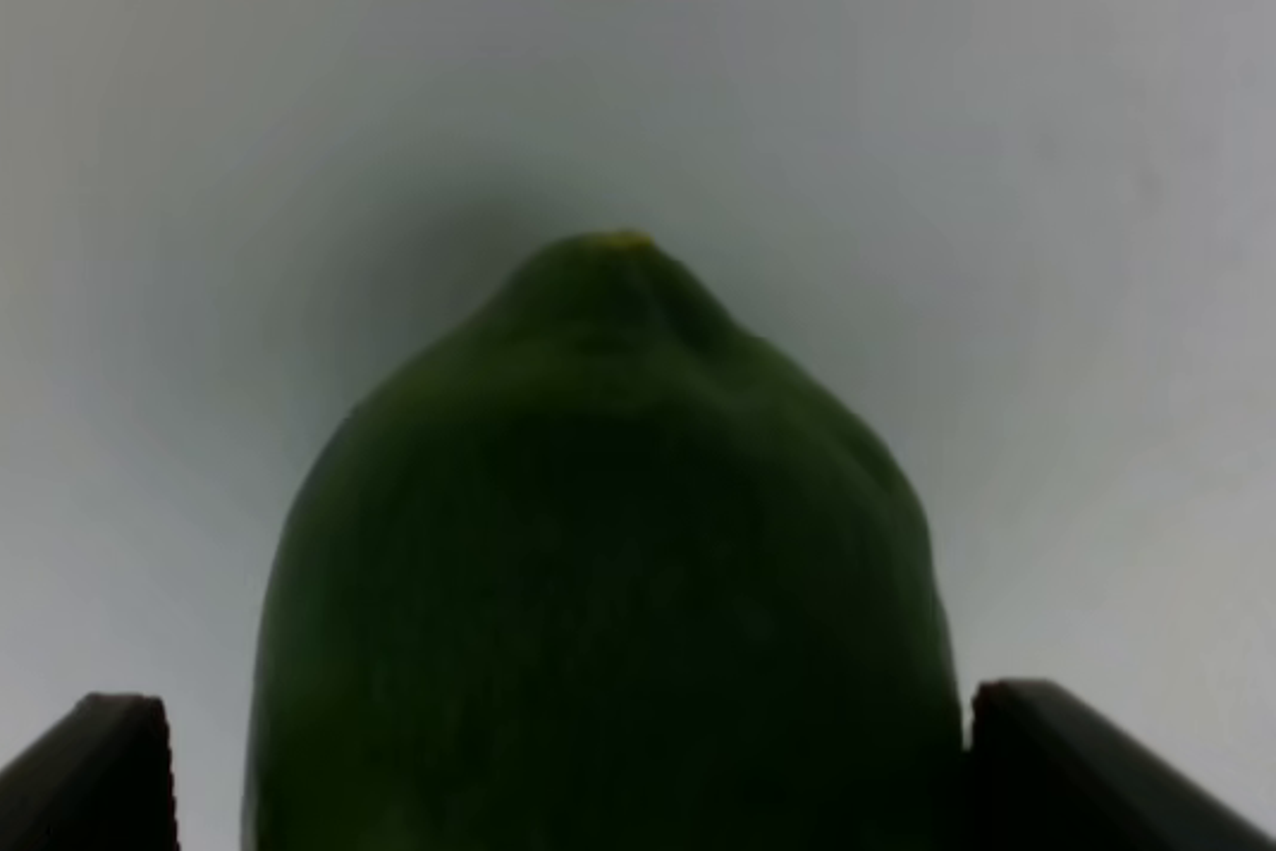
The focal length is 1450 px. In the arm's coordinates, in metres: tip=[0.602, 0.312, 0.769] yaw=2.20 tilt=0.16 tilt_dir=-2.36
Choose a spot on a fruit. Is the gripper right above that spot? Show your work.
Fruit: at (605, 639)
Spot straight below the gripper: (562, 603)
Gap right in the image: about 0.002 m
Gap up in the image: about 0.021 m (as if seen from straight overhead; perspective puts the point's pixel below the landing spot)
Image right, in the arm's axes = (cos(yaw), sin(yaw)) = (cos(2.20), sin(2.20)) = (-0.589, 0.808)
Image up, in the arm's axes = (-sin(yaw), cos(yaw)) = (-0.808, -0.589)
Move = gap right * image right + gap up * image up = 0.002 * (-0.589, 0.808) + 0.021 * (-0.808, -0.589) = (-0.018, -0.011) m
Goal = tip + move = (0.602, 0.312) + (-0.018, -0.011) = (0.584, 0.301) m
Distance to move = sqrt((-0.018)^2 + (-0.011)^2) = 0.021 m
Lined up (within 0.02 m)? 0.021 >= 0.02, so no
